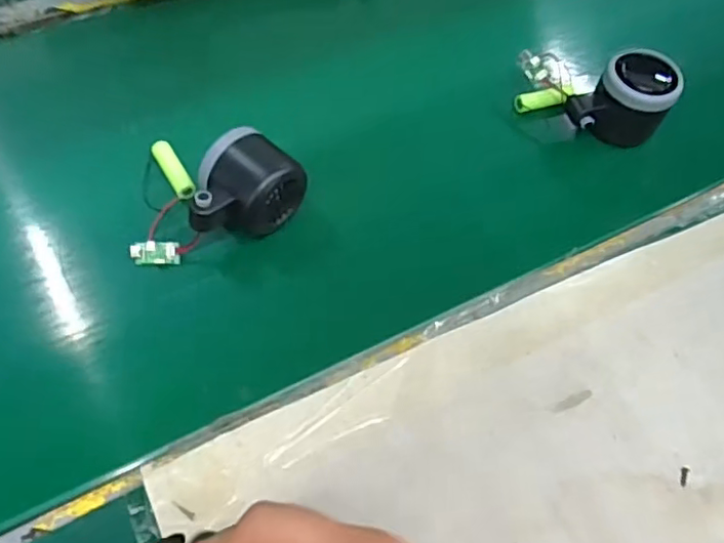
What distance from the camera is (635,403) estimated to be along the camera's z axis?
385mm

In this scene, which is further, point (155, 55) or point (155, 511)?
point (155, 55)

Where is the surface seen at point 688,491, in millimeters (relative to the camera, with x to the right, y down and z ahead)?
(188, 127, 360)

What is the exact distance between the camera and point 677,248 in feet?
1.474

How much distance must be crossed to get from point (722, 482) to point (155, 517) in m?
0.321

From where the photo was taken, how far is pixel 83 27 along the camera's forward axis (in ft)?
1.839

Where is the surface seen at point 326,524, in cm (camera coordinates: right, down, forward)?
(-1.2, 8.5, 20.9)

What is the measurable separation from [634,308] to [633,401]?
0.219 ft

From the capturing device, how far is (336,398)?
14.77 inches

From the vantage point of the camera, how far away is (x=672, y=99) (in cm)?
47.3

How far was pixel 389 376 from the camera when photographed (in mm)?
383

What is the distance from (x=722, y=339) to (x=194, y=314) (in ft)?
1.154

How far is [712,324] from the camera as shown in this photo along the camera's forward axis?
418mm

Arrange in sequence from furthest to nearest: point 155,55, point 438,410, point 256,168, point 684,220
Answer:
point 155,55, point 684,220, point 256,168, point 438,410

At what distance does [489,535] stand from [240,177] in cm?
26.5

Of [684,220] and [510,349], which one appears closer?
[510,349]

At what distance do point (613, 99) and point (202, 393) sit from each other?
38.1cm

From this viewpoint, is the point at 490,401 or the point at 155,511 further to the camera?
the point at 490,401

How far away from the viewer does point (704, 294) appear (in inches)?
16.96

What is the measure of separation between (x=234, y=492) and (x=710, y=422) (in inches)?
11.34

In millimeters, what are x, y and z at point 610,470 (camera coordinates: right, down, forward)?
(144, 115, 361)

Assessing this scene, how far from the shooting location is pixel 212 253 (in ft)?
1.431

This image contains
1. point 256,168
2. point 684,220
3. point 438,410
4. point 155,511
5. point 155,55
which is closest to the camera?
point 155,511
